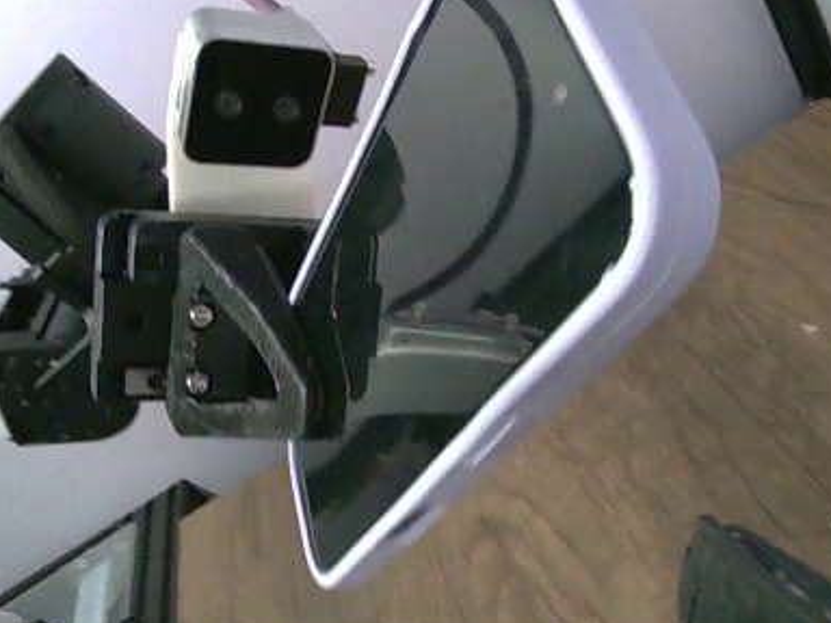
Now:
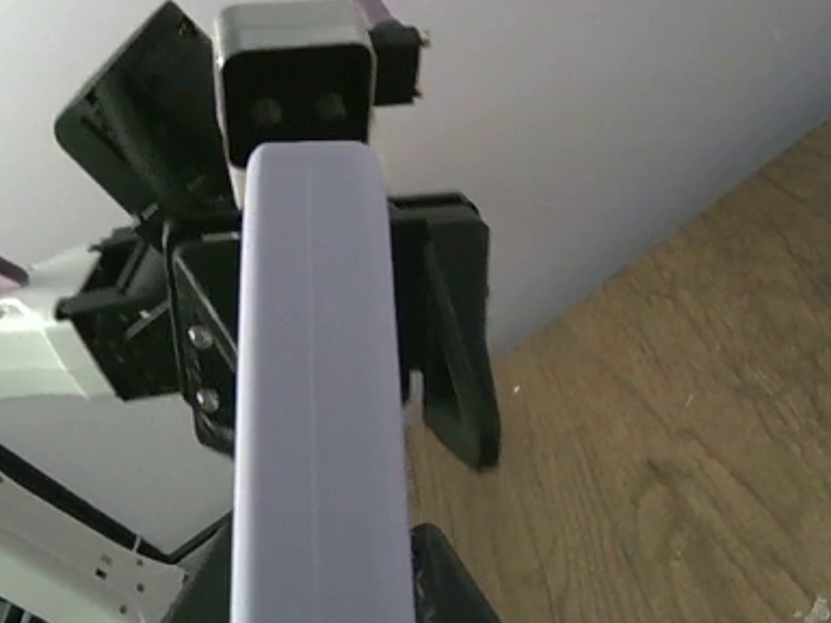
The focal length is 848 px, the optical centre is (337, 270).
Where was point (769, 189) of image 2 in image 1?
hidden
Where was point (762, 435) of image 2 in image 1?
[582, 497]
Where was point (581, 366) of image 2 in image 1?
hidden
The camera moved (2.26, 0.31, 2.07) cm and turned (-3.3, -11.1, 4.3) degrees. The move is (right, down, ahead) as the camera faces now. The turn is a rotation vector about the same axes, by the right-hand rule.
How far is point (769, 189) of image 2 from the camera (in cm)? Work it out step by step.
In image 1: hidden, so can't triangulate
Estimated depth ≈ 65.0 cm
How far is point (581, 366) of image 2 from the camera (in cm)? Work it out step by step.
In image 1: hidden, so can't triangulate
Estimated depth ≈ 67.6 cm
